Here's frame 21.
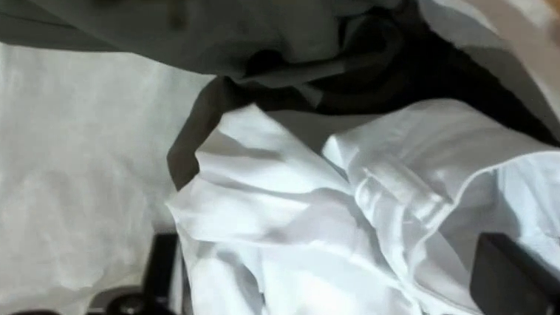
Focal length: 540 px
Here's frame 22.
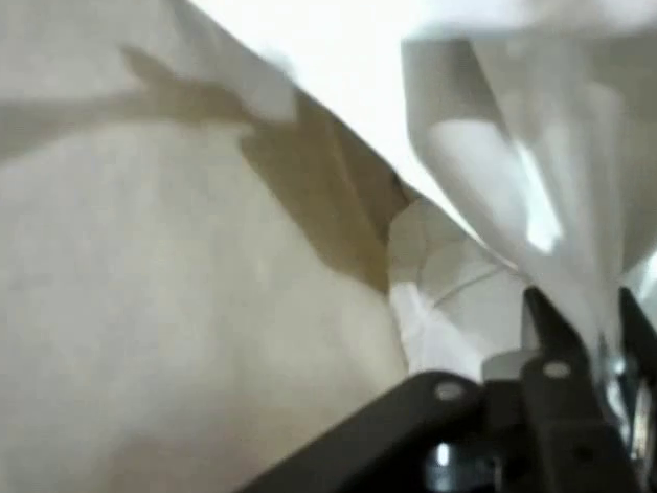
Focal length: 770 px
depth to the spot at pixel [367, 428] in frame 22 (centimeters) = 11
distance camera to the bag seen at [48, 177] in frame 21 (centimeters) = 26
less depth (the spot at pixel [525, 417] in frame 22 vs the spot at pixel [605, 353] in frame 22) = spot at pixel [525, 417] in frame 22
